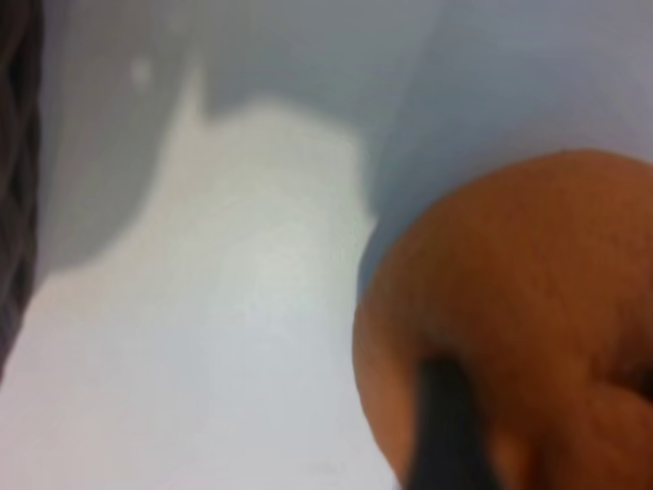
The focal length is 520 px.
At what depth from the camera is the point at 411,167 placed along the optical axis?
121 mm

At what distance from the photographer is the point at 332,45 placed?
113mm

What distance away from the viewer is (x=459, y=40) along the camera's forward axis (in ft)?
0.367

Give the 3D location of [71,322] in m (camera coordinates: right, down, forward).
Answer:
(-0.065, 0.022, 0.133)

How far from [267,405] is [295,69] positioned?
0.087 metres

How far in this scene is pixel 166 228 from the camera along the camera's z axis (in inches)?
4.98

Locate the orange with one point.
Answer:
[531, 286]

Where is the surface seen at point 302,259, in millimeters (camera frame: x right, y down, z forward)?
(-7, 6, 129)

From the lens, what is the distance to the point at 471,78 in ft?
0.375

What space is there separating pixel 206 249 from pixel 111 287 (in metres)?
0.026

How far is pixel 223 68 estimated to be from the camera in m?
0.114

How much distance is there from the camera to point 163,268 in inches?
5.10

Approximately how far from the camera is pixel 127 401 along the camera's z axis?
140mm

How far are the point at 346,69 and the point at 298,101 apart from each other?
1.3 centimetres

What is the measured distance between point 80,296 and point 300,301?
55 mm
